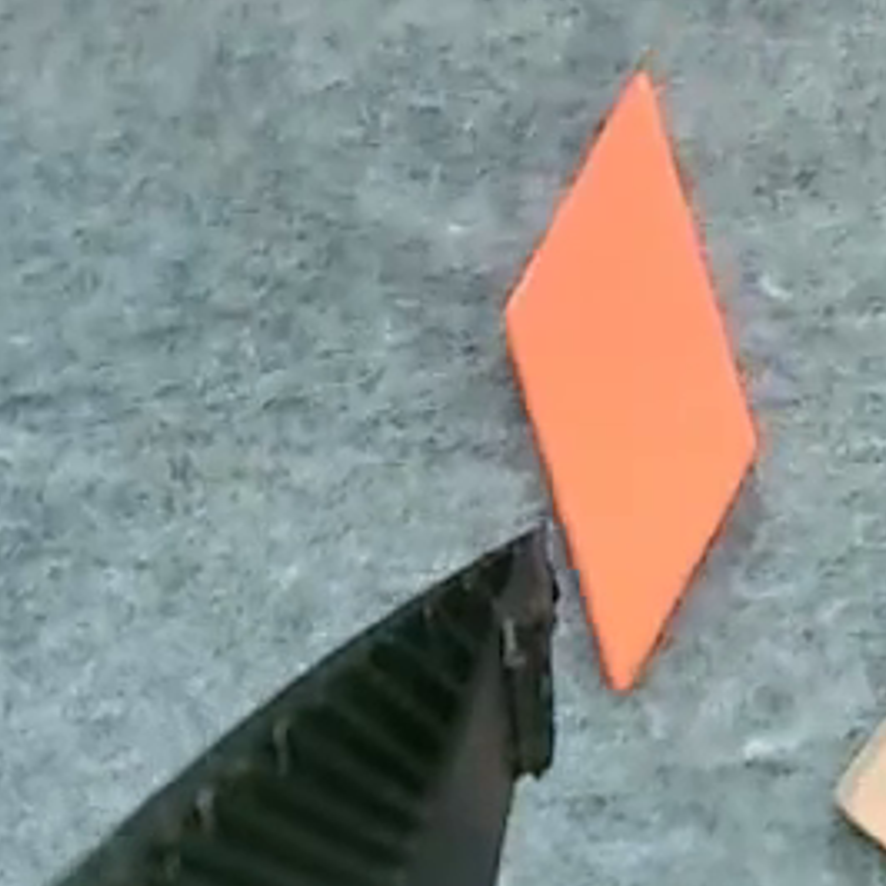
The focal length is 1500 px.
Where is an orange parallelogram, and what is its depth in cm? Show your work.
Position in the image: (634, 374)
Edge pixels: (527, 410), (735, 350)
Span in pixels = √((735 - 527)² + (410 - 350)²) = 216 px
True span ≈ 2.6 cm
Distance = focal length × true span / span in pixels = 1500 × 2.6 / 216 = 18.1 cm
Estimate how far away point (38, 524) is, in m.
0.195
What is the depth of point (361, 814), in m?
0.098
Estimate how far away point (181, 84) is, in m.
0.195
